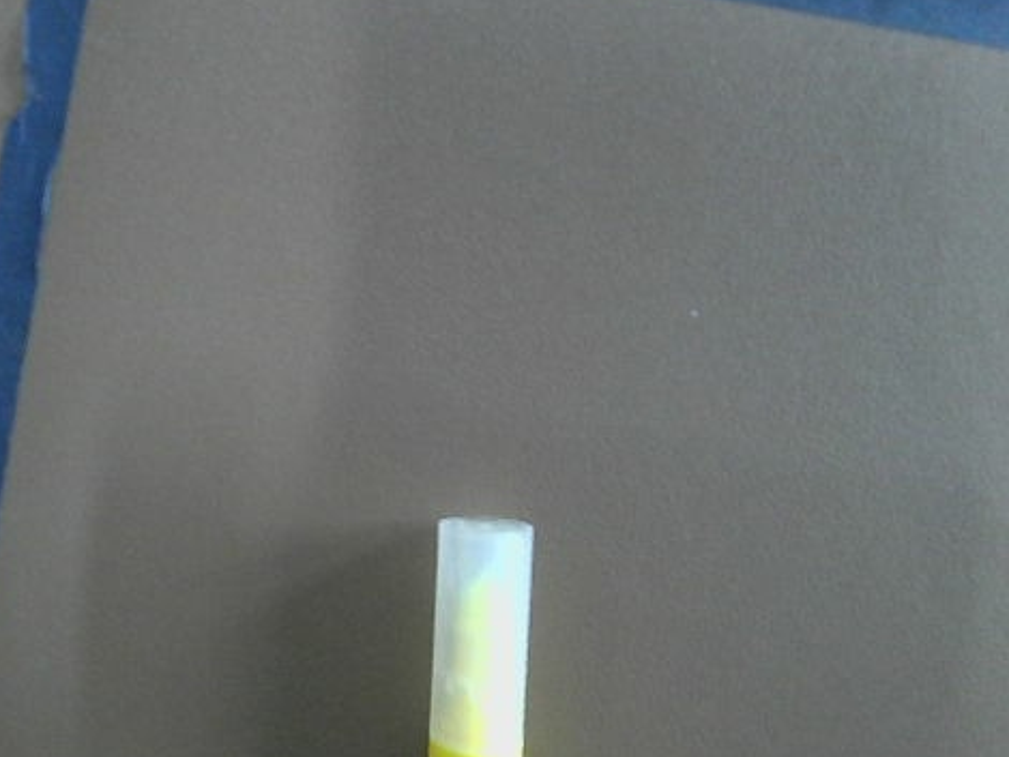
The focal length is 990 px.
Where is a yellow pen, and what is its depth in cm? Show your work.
Location: (475, 732)
Edges: (429, 708), (524, 712)
Span in the image = √((524 − 429)² + (712 − 708)²) = 95 px
Physical span ≈ 1.6 cm
Distance = focal length × physical span ÷ span in the image = 990 × 1.6 ÷ 95 = 16.7 cm
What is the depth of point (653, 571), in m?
0.174
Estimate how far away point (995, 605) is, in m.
0.176
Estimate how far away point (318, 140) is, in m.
0.171
